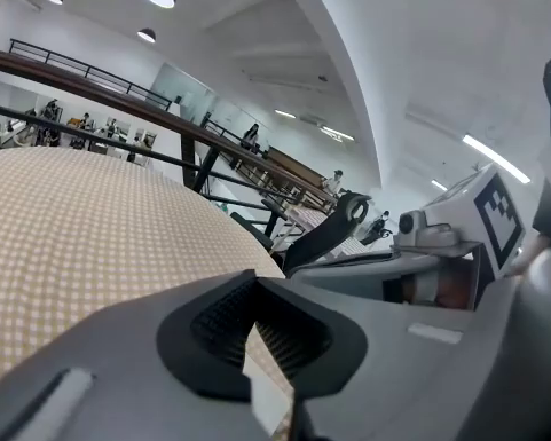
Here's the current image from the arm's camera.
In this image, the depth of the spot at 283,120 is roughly 6.7 metres.
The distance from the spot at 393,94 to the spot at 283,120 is 5.3 metres.
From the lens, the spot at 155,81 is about 3.9 metres away.
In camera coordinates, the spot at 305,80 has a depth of 4.2 metres.
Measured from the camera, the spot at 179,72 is 4.3 metres away.
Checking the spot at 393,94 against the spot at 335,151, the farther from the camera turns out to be the spot at 335,151.
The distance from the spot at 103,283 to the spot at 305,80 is 6.0 metres.
